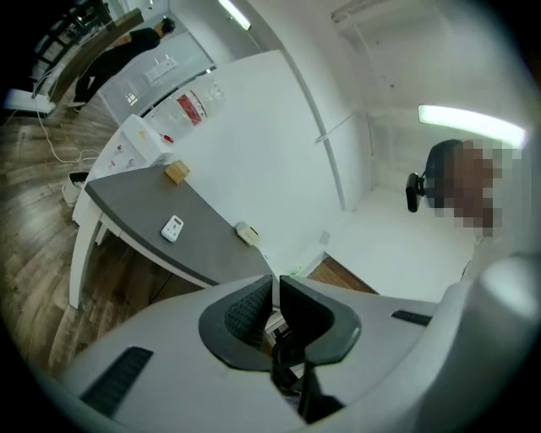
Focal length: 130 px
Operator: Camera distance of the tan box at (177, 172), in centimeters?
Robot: 62.2 cm
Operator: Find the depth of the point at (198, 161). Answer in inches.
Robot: 33.2 in
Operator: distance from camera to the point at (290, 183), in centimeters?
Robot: 130.3 cm
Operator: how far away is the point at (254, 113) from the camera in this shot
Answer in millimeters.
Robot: 873 mm
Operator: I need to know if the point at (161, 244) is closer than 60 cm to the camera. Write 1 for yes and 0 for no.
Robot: 1
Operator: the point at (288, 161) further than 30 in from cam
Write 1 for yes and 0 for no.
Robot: 1
